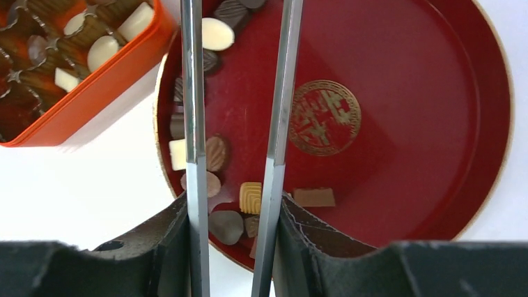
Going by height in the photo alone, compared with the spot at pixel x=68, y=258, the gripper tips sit higher.
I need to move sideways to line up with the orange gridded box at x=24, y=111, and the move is 20.0 centimeters left.
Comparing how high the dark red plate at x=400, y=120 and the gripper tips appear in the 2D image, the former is higher.
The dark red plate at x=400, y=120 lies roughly 20.2 centimeters from the fingertips.
